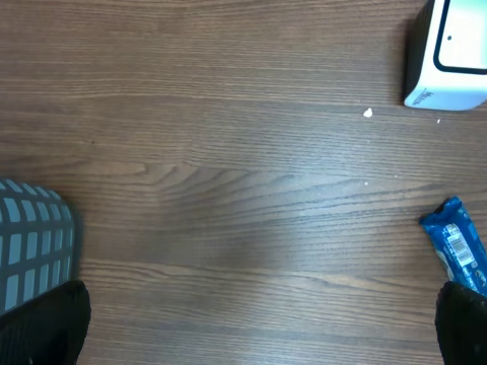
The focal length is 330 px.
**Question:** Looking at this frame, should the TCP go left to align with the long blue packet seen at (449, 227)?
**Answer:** no

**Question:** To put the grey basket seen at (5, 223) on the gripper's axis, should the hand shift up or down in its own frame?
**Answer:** down

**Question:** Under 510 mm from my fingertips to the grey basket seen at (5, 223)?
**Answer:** yes

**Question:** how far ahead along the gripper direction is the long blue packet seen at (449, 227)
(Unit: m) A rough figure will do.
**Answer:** 0.24 m

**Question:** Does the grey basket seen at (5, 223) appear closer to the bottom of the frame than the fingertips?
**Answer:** no

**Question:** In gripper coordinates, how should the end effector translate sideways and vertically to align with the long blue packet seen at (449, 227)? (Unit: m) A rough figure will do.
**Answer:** 0.22 m right, 0.14 m down

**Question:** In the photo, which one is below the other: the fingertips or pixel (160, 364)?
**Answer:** pixel (160, 364)

